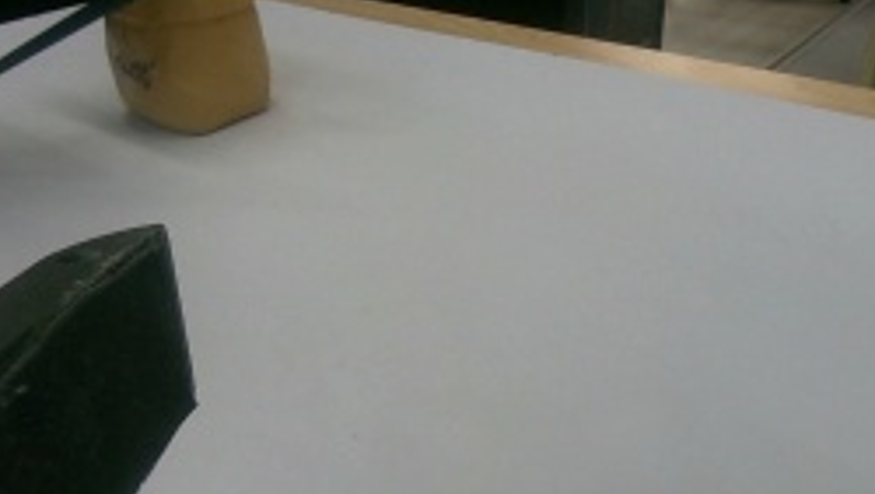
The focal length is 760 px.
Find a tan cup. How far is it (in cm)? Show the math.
Position in the image: (187, 54)
Opposite edges: (113, 76), (262, 37)
Apparent size = sqrt((262 - 113)**2 + (76 - 37)**2) = 154 px
Physical size ~ 7.9 cm
Depth = focal length * physical size / apparent size = 760 * 7.9 / 154 = 39.0 cm
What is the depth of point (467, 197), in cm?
33.0
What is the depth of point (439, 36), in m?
0.531
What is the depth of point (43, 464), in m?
0.063
